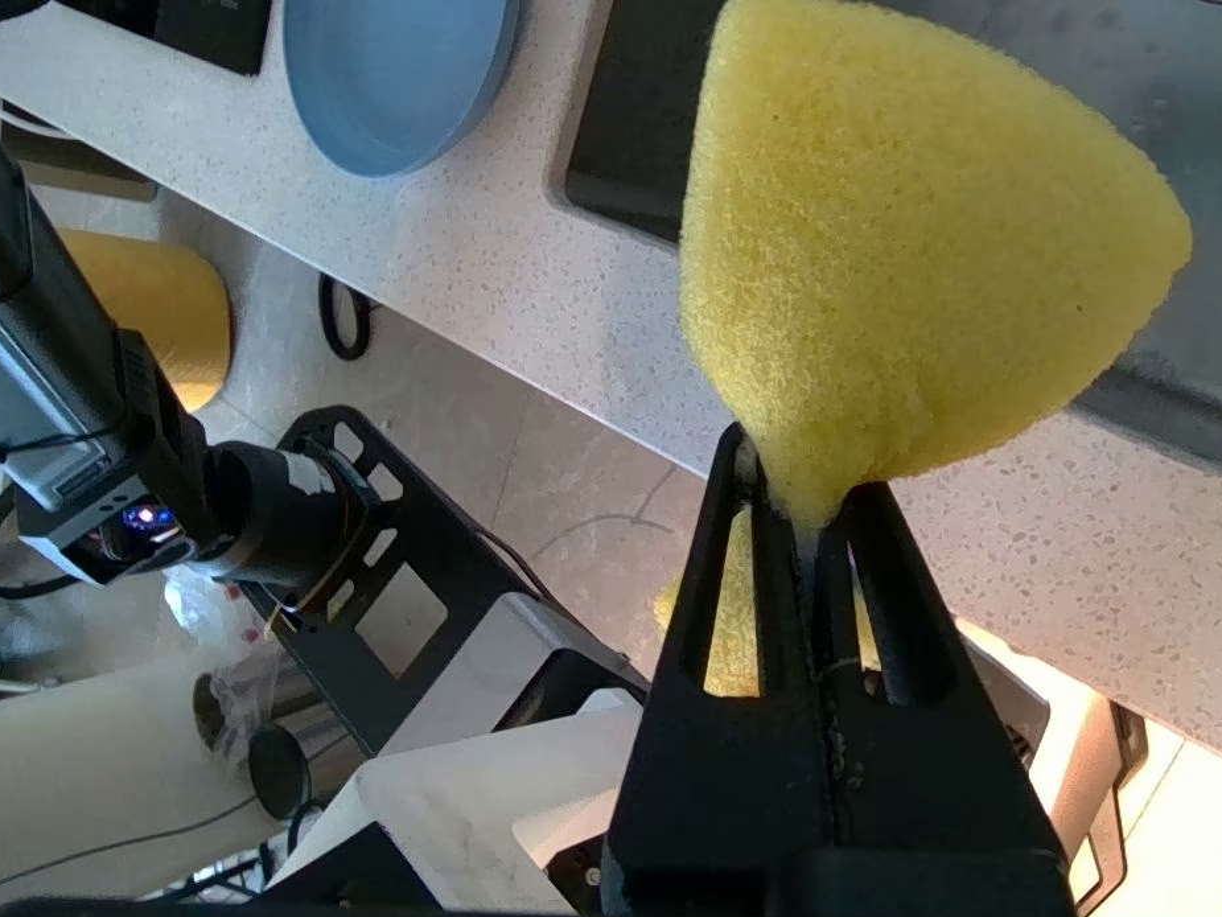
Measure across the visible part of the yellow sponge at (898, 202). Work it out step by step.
Physical size ≈ 4.9 cm
Edges: (683, 331), (1073, 98)
Apparent size = √((1073 − 683)² + (331 − 98)²) = 454 px
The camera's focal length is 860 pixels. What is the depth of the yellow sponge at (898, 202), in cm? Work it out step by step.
Distance from the camera = focal length × physical size ÷ apparent size = 860 × 4.9 ÷ 454 = 9.3 cm
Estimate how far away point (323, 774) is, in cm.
175.1
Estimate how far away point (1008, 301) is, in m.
0.092
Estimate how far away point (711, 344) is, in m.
0.098
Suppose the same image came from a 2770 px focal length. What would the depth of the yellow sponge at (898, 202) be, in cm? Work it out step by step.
Distance from the camera = focal length × physical size ÷ apparent size = 2770 × 4.9 ÷ 454 = 29.9 cm
